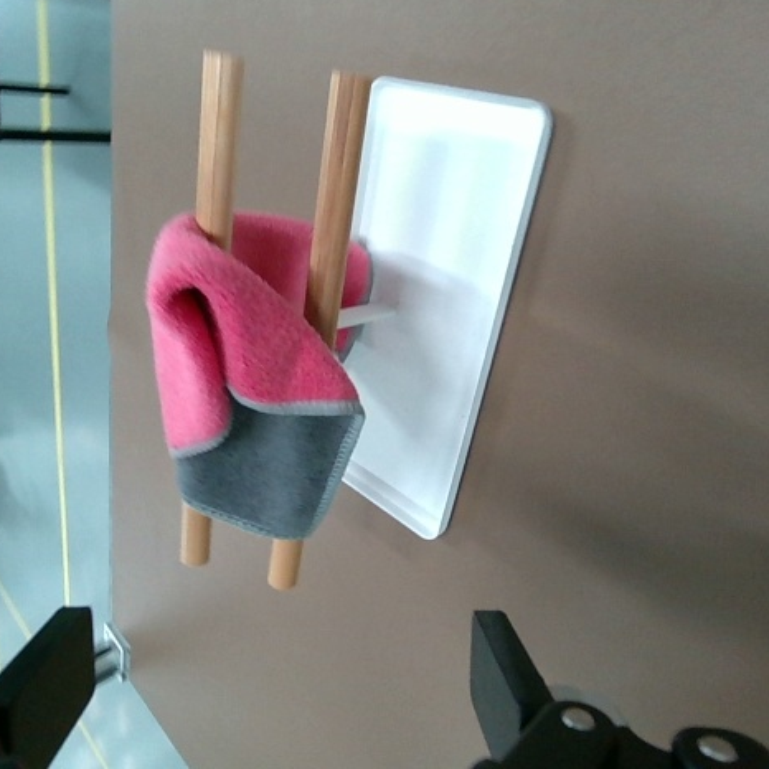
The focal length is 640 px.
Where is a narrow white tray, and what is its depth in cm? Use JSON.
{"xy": [454, 157], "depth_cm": 31.3}
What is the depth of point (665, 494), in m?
0.276
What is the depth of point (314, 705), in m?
0.520
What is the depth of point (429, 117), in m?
0.318
